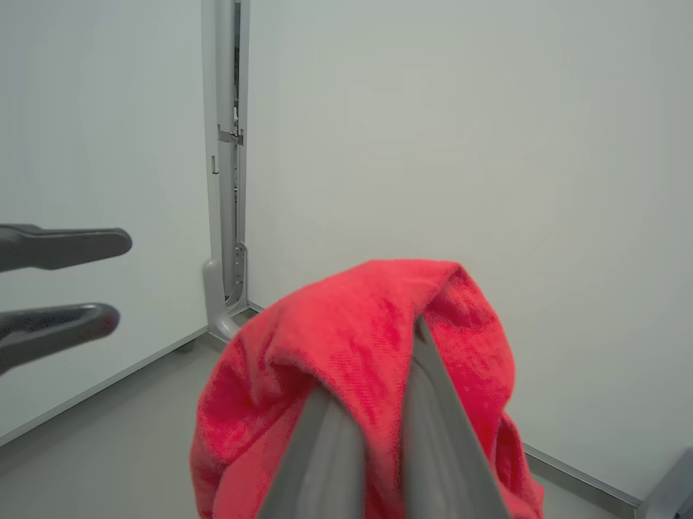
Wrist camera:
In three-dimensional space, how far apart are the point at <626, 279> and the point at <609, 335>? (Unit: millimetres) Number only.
96
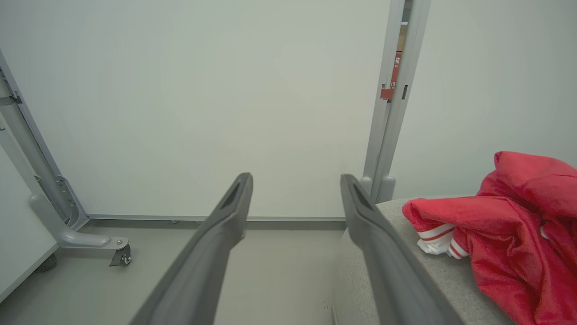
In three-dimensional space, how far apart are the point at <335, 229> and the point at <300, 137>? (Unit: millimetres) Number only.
395
